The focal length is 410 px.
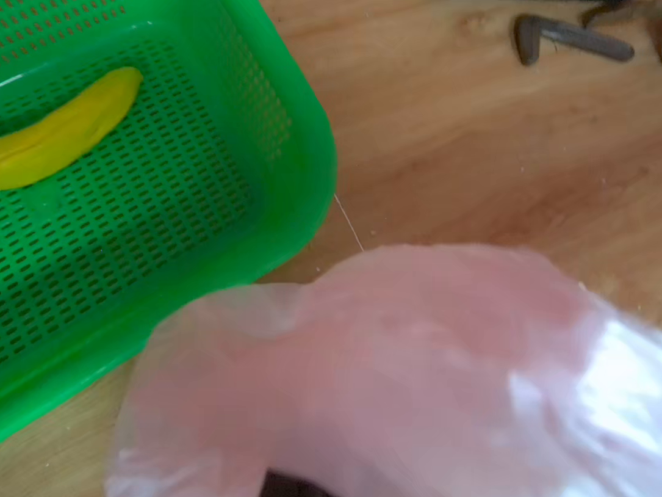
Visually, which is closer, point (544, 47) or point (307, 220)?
point (307, 220)

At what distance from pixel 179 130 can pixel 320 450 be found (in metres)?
0.29

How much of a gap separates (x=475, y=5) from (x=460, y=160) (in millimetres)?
157

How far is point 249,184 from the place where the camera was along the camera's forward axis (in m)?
0.33

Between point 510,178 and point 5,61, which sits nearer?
point 5,61

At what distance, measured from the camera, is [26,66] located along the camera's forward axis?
29.6cm

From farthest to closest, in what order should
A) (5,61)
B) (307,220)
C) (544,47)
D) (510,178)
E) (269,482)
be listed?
1. (544,47)
2. (510,178)
3. (5,61)
4. (307,220)
5. (269,482)

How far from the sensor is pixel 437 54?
0.38 metres

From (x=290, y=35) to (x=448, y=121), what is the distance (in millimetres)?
162

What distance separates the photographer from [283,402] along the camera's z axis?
0.11 m

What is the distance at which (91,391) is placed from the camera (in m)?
0.29

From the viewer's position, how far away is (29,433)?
0.28 meters

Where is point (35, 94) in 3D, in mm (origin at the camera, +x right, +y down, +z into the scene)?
(-237, -115, 300)

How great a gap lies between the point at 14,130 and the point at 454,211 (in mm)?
361

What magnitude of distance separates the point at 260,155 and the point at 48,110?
17.2 centimetres

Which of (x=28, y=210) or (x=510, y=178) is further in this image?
(x=510, y=178)

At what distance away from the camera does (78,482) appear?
0.929ft

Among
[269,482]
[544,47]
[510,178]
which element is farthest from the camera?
[544,47]

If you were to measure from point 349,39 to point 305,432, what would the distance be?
353 millimetres

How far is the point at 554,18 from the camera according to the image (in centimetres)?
40.9

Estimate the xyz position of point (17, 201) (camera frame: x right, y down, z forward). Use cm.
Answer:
(-23.5, -3.4, 29.0)

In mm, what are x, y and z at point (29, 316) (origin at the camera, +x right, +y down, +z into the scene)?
(-214, 44, 284)

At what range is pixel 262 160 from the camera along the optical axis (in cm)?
31.9
